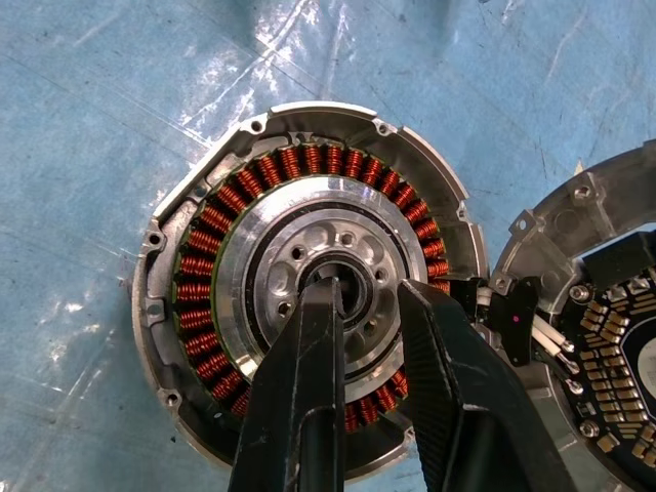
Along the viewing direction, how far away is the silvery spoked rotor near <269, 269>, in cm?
That's 10.6 centimetres.
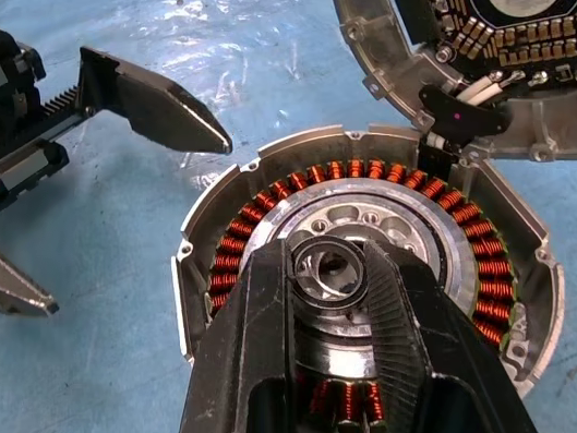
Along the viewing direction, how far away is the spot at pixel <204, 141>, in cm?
That's 16.5 centimetres.
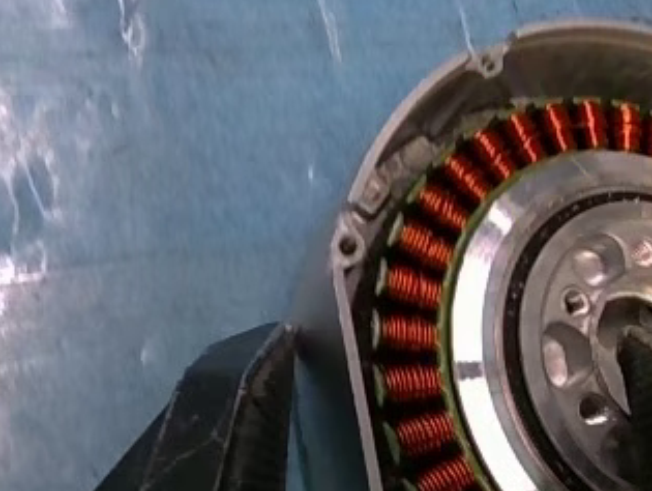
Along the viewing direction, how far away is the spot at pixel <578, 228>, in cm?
That's 11.3 centimetres.
